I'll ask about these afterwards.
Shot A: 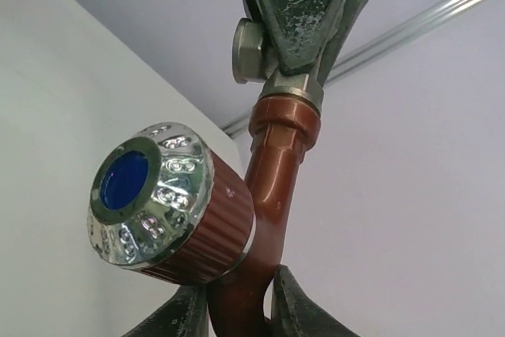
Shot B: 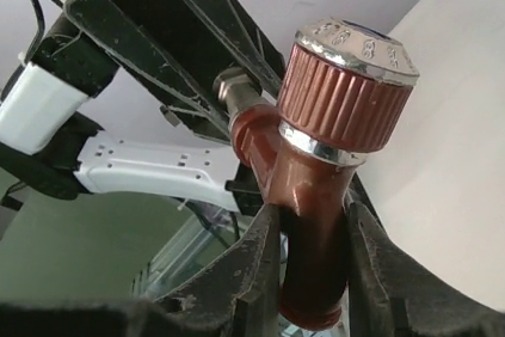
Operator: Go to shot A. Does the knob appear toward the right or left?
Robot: left
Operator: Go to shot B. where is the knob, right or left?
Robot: right
